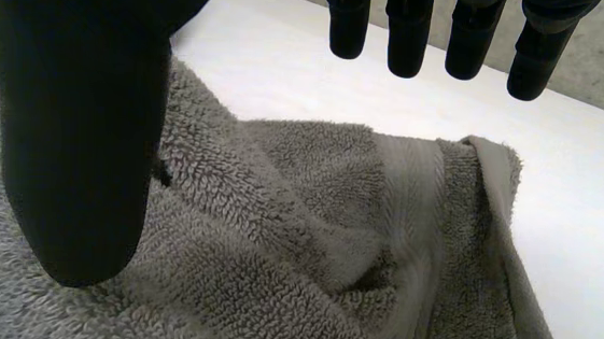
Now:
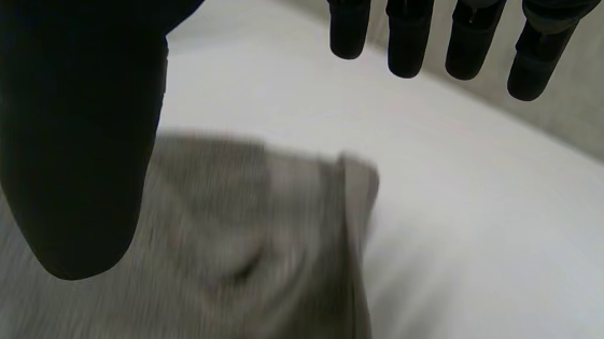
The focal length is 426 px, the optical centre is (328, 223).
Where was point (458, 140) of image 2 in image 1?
[566, 136]
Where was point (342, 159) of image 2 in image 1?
[470, 138]
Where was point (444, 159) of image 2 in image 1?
[557, 156]
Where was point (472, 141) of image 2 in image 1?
[582, 137]
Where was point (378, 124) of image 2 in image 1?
[473, 121]
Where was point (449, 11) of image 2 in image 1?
hidden
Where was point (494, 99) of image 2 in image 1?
[594, 95]
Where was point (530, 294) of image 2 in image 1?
out of view
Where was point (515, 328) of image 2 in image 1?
out of view
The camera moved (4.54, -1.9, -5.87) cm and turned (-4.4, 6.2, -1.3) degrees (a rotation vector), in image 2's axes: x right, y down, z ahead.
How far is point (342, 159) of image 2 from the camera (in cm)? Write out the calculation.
In image 1: (470, 138)
Lens distortion: small
Corrected for the turn = (470, 138) rotated by (4.4, -6.2, 1.3) degrees = (425, 109)
Disparity in x = 425 - 342 = 83 px
Pixels from centre = 425 - 328 = 97 px
Depth = (focal length * move right - pixels from centre * move ahead) / disparity = (426 * 4.54 - 97 * (-5.87)) / 83 = (1934.04 - (-569.39)) / 83 = 2503.43 / 83 = 30.2 cm
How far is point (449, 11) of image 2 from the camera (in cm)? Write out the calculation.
In image 1: hidden, so can't triangulate
Depth: about 61.2 cm
